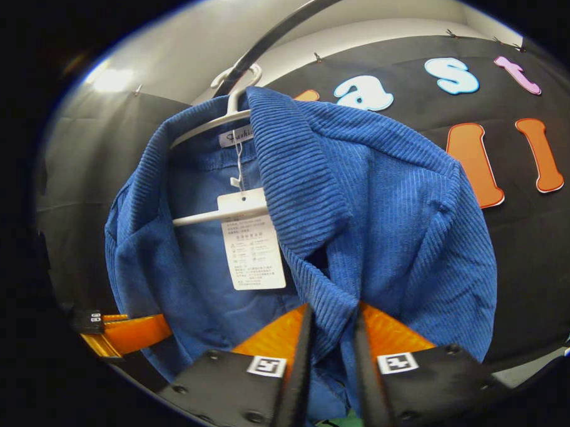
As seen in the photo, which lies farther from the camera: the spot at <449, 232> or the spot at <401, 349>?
The spot at <449, 232> is the farther one.
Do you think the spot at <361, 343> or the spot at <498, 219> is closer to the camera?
The closer one is the spot at <361, 343>.
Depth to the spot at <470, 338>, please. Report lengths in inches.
3.4 in or so.
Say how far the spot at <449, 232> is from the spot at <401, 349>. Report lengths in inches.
About 4.5 in, straight-line.
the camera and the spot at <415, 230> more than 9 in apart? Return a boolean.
False
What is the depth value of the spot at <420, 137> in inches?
The camera is 5.2 in from the spot at <420, 137>.
